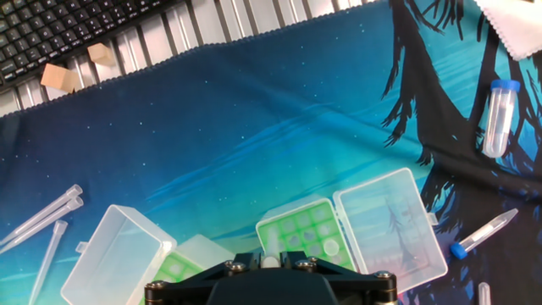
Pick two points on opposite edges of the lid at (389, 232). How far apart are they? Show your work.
Actual span ≈ 15.9 cm
Edges: (371, 181), (410, 288)
Span in the image = √((410 - 371)² + (288 - 181)²) = 114 px
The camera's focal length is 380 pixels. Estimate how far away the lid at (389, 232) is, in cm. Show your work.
Distance = focal length · actual span / span in the image = 380 · 15.9 / 114 = 53.0 cm
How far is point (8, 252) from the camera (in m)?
0.558
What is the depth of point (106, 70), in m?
0.561
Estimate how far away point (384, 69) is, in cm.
54.5
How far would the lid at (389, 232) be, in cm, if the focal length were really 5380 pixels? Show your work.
Distance = focal length · actual span / span in the image = 5380 · 15.9 / 114 = 750.4 cm
